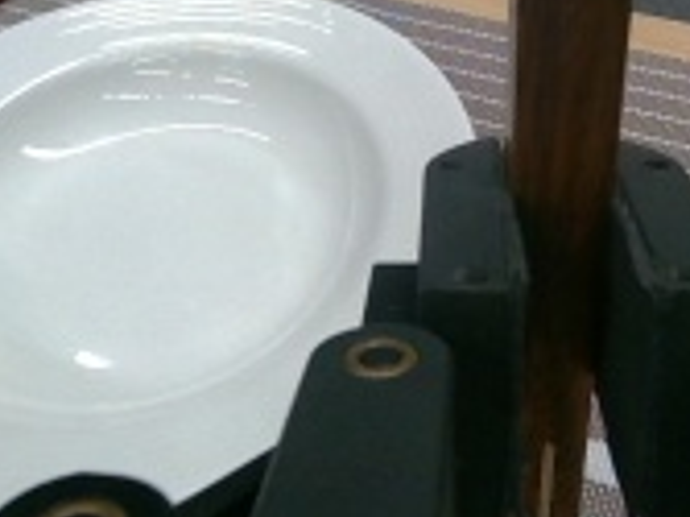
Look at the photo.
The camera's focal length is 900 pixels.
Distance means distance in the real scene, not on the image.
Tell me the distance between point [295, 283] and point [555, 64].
212 mm

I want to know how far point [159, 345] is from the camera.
282 mm

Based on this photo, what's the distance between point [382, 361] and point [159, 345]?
217 mm

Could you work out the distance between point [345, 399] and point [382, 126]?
238 mm

